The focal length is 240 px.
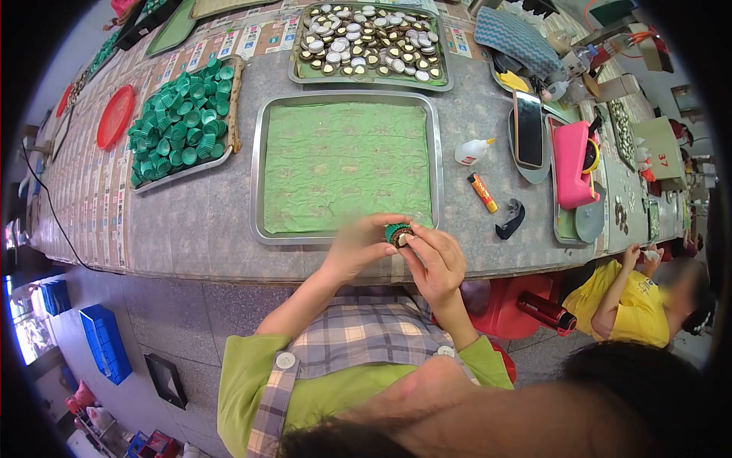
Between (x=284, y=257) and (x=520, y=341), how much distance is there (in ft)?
4.861

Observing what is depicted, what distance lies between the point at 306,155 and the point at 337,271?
0.203 meters

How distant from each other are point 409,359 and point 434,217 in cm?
22.4

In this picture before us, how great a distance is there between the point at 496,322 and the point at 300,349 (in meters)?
0.737

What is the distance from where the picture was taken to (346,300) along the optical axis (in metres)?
0.440

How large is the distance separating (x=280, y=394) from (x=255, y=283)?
238 mm

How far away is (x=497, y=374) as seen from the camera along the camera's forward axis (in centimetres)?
24.6

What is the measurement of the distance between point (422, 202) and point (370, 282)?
0.523ft

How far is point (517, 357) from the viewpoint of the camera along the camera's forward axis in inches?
44.98

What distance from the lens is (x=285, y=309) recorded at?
337mm

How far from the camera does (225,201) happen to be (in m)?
0.363

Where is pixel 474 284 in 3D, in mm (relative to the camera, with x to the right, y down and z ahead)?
(481, 194, 943)

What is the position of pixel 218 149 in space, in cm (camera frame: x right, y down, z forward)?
(-25.6, -15.9, 33.0)

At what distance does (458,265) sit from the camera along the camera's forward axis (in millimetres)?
267

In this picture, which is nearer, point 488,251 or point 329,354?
point 329,354

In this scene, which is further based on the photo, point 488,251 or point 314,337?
point 488,251

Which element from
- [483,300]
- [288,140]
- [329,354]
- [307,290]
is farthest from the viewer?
[483,300]

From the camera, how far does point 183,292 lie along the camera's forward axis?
3.556 feet

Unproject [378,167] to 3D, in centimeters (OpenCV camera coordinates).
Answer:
(2.2, -11.9, 37.4)

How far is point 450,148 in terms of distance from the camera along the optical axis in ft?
1.242

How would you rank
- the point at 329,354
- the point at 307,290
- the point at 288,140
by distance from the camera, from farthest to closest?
the point at 288,140 > the point at 307,290 > the point at 329,354

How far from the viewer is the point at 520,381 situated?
1.141 m
